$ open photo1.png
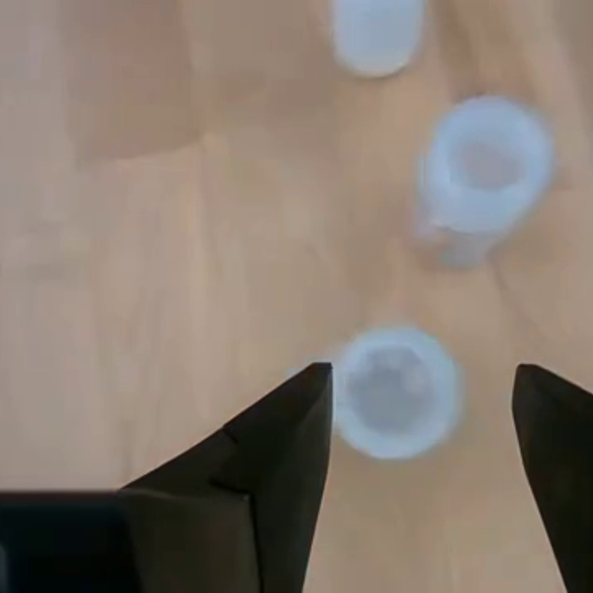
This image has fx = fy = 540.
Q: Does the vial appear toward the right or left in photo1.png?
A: right
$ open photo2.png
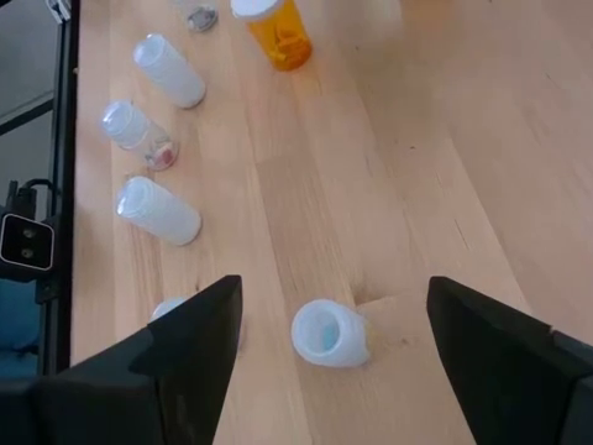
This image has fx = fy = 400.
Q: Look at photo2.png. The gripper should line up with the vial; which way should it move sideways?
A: left
